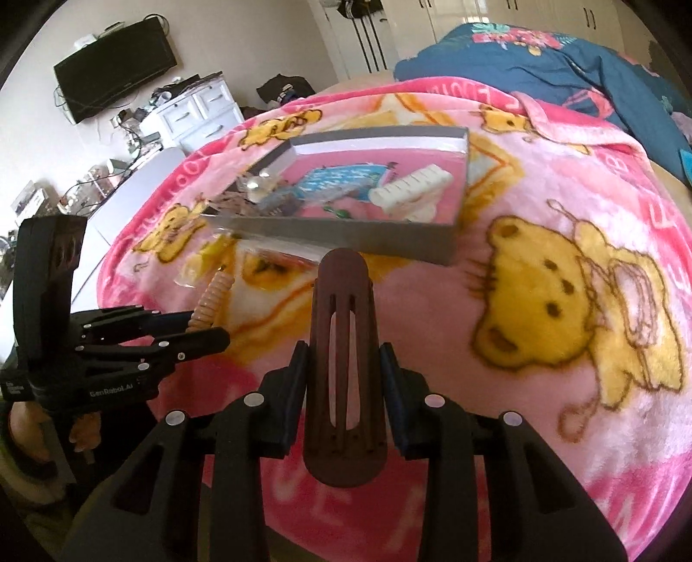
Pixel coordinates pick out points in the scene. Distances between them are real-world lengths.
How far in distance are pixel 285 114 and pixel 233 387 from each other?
74.2 cm

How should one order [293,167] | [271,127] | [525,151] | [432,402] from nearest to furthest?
[432,402] → [525,151] → [293,167] → [271,127]

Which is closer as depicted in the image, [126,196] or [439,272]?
[439,272]

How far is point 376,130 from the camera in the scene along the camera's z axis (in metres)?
0.348

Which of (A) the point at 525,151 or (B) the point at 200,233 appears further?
(B) the point at 200,233

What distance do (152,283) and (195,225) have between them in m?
0.129

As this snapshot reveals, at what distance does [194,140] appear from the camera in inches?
45.82

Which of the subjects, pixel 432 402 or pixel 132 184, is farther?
pixel 132 184

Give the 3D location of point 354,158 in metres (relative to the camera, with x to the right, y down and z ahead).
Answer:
(0.015, -0.185, 0.362)

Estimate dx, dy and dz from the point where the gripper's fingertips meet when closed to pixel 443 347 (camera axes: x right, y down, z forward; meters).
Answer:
(0.061, 0.003, 0.024)

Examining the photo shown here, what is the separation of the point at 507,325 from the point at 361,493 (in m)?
0.135

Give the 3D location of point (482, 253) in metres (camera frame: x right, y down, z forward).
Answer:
(0.114, -0.025, 0.197)

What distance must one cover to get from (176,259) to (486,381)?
37.9 centimetres

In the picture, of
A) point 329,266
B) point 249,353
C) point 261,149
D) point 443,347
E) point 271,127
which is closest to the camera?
point 329,266

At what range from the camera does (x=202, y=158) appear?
0.548 m

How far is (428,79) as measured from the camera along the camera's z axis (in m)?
0.443

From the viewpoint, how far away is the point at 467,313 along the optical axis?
16.4cm

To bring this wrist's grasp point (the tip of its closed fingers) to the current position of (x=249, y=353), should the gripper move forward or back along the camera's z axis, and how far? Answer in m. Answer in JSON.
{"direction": "forward", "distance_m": 0.063}

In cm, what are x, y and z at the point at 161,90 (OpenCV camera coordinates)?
(-108.3, -114.8, 96.4)

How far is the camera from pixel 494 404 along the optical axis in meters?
0.119

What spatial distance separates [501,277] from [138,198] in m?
1.398

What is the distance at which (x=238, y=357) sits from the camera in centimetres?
19.3

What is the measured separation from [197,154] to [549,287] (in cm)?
74.0

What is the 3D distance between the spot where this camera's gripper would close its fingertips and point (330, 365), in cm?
2.0

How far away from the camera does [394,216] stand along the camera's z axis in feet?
0.718

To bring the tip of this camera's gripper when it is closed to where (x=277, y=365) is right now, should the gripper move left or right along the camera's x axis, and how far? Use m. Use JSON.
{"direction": "left", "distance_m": 0.048}

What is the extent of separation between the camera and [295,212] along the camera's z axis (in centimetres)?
29.5
